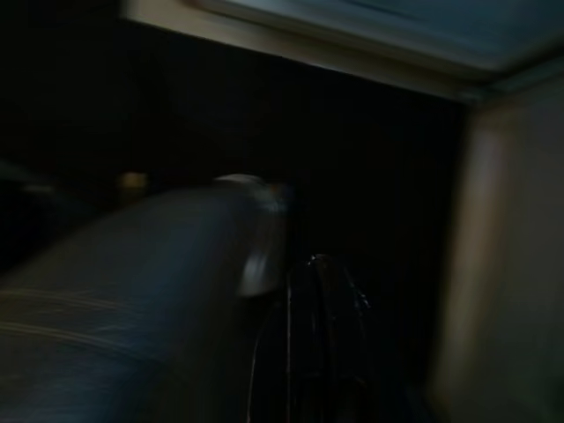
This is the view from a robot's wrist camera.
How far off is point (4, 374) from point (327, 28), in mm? about 595 mm
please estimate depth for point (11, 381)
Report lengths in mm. about 84 mm
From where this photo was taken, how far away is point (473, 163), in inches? about 23.8 in
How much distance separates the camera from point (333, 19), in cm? about 53.1 cm
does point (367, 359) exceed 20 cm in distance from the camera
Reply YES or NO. NO
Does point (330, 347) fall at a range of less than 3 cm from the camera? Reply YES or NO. NO
